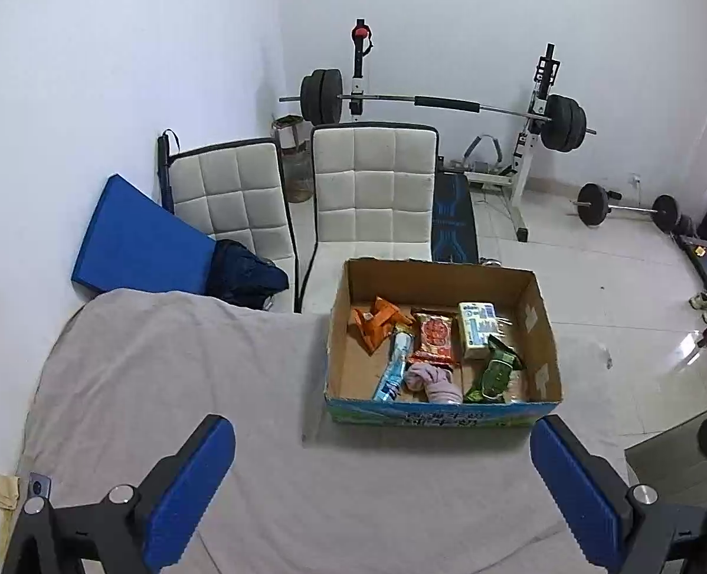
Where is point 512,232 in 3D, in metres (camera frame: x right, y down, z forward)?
(0.803, -0.288, 1.708)

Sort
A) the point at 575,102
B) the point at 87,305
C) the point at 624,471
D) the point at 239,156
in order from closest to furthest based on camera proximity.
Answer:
the point at 624,471 < the point at 87,305 < the point at 239,156 < the point at 575,102

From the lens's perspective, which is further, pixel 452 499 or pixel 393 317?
pixel 393 317

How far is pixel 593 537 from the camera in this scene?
6.0 centimetres

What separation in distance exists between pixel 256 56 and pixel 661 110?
2191mm

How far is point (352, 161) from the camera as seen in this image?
93.8 centimetres

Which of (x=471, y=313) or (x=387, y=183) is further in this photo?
(x=387, y=183)

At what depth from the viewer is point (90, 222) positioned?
0.60 metres

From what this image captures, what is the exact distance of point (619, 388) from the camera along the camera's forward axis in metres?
1.10

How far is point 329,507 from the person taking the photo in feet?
1.24

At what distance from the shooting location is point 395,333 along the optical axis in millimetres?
541

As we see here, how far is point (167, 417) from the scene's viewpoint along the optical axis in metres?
0.45

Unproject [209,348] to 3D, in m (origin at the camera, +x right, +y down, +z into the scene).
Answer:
(-0.227, 0.094, 0.534)

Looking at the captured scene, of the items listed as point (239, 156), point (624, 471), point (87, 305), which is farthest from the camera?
point (239, 156)

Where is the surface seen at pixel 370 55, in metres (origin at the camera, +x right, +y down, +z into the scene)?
(0.060, -1.136, 1.517)

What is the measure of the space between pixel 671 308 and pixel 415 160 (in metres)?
1.61

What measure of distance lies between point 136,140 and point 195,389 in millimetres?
633

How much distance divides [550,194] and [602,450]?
6.491 feet

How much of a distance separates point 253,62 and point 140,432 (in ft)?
4.68

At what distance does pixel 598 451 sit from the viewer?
1.282 ft

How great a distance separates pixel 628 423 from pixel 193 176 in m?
1.66

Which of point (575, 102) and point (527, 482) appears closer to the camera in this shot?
point (527, 482)

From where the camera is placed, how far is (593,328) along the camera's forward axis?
1296 mm
